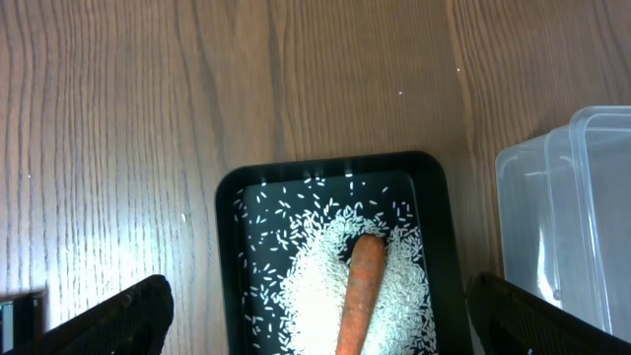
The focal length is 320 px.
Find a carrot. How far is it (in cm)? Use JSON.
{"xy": [369, 250], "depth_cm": 26.4}
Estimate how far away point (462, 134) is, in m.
0.325
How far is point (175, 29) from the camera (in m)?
0.287
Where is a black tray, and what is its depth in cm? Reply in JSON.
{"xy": [408, 171], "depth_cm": 29.9}
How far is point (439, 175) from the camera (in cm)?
27.1
